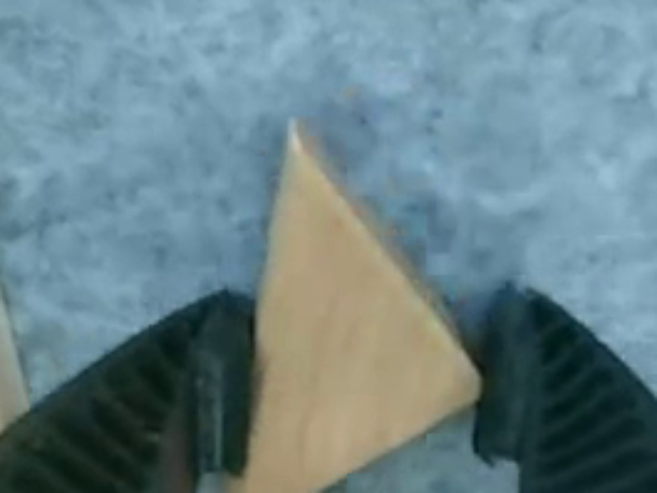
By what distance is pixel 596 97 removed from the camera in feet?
0.351

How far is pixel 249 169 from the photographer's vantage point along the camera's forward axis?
11.2 centimetres

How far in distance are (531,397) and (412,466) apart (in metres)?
0.030

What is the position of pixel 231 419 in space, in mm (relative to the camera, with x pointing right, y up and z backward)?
(-9, -17, -113)

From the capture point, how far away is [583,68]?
106 mm

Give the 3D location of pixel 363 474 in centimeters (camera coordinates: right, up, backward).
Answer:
(0.4, -2.6, -13.1)

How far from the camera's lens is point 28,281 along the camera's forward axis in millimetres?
119

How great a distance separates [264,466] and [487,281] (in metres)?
0.030

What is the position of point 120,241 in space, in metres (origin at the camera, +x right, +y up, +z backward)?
(-0.022, 0.001, -0.117)

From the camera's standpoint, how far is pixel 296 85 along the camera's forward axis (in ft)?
0.352

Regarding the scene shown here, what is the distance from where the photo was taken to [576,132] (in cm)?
10.9

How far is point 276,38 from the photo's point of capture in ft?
0.344

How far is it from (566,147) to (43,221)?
0.054m

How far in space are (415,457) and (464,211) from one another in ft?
0.103

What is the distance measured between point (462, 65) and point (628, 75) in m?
0.016

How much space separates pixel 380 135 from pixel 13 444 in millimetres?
44

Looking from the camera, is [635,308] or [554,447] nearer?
[554,447]

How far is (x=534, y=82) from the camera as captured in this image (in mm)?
107

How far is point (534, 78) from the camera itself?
10.6 centimetres
